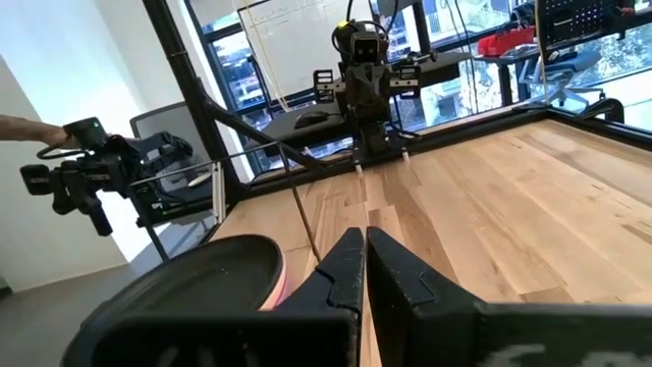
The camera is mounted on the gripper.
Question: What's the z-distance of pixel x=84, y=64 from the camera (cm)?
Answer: 252.3

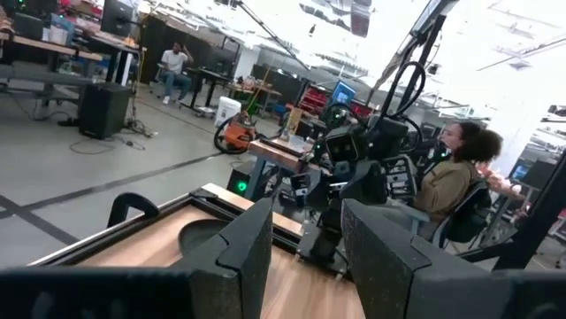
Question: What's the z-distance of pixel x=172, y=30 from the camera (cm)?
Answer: 473.2

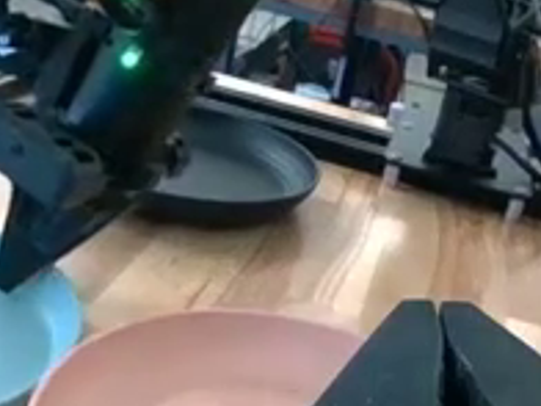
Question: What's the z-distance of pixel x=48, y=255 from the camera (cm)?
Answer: 44.6

